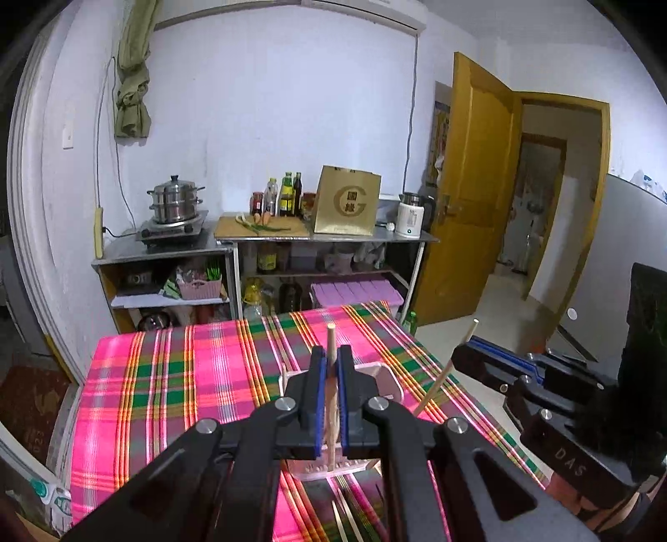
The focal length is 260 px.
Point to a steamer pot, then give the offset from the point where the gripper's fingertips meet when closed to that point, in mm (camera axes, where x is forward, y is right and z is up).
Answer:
(177, 199), offset (858, -702, 435)

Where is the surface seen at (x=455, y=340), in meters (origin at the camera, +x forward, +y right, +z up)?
(1.684, 0.919, -0.395)

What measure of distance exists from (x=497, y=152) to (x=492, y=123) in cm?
21.0

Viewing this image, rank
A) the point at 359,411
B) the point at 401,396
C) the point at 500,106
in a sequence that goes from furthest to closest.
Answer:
1. the point at 500,106
2. the point at 401,396
3. the point at 359,411

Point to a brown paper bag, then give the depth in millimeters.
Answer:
[349,201], 1123 millimeters

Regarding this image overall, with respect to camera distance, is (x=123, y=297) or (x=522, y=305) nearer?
(x=123, y=297)

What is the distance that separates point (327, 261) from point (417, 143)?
1.036 metres

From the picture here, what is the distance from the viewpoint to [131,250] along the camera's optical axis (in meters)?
0.919

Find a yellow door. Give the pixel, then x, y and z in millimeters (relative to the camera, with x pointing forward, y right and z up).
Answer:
(470, 187), at (1361, 893, 628)

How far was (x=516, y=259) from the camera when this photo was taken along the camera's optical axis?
3178 mm

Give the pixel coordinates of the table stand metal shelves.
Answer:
[266,241]

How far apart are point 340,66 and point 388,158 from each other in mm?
696

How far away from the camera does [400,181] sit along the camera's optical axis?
161.2cm

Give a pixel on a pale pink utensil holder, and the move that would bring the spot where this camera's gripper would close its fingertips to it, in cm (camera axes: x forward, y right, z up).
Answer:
(386, 381), offset (19.1, 7.6, -9.2)

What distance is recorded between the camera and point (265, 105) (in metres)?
1.145

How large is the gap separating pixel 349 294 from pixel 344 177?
0.683m

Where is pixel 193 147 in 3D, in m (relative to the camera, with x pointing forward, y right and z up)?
(1.134, -0.761, 0.778)

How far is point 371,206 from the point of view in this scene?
1163mm

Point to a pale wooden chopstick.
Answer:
(330, 340)

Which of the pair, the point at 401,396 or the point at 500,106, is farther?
the point at 500,106

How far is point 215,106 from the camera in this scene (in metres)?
1.058

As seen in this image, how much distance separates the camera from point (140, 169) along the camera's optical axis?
1.064 metres

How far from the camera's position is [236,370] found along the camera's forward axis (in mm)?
456
